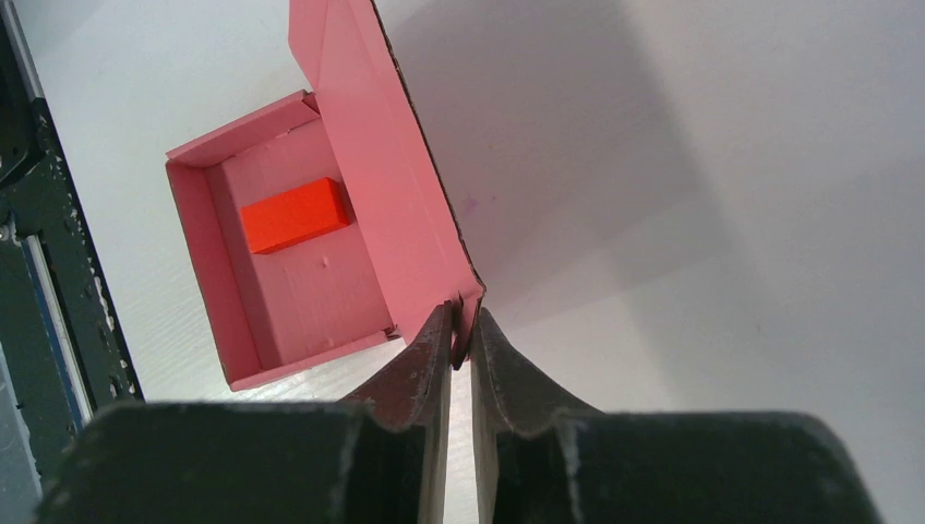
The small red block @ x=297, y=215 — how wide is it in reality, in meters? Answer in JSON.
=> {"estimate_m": 0.025}
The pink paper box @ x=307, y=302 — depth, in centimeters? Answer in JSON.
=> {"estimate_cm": 23.6}
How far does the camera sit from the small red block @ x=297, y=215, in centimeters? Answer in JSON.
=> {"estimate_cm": 22.8}
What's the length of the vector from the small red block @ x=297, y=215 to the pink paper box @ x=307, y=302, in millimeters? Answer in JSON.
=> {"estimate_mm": 44}
